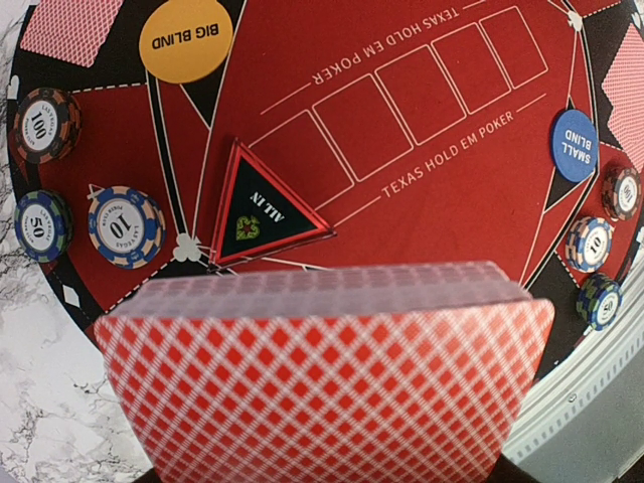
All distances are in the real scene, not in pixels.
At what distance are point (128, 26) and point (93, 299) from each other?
0.513ft

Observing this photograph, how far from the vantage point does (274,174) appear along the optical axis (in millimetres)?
163

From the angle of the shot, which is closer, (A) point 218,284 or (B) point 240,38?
(A) point 218,284

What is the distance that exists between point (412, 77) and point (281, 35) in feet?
0.231

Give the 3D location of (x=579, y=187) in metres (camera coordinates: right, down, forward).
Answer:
(0.173, -0.042, 0.189)

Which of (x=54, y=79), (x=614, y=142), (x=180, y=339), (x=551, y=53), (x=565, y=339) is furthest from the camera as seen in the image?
(x=565, y=339)

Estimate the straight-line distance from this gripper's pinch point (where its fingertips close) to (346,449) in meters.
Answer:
0.053

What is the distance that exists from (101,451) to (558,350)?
39.2 cm

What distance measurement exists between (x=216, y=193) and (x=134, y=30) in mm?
102

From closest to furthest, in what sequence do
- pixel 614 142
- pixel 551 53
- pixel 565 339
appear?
pixel 551 53 < pixel 614 142 < pixel 565 339

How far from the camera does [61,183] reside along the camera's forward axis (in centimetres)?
14.8

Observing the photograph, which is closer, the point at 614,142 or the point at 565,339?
the point at 614,142

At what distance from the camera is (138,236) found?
0.150 metres

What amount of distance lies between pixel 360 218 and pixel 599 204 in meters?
0.185

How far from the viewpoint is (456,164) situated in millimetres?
174

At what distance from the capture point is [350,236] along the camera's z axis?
7.04 inches

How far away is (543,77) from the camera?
6.51 inches

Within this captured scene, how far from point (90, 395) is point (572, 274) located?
36.6 centimetres

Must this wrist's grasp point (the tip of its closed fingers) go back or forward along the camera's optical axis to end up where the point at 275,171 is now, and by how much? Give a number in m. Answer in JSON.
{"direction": "forward", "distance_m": 0.071}

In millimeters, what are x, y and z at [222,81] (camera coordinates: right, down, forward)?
(-52, -82, 148)

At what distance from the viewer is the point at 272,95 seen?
153mm

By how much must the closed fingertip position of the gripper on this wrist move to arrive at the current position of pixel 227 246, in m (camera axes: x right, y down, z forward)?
(-0.052, -0.054, 0.074)

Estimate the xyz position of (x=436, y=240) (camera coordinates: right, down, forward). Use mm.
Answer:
(61, -4, 186)

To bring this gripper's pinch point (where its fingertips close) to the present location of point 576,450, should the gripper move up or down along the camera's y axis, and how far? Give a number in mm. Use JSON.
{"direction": "down", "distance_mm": 199}

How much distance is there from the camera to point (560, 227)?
19.5 cm

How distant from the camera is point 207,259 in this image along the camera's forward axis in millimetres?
172
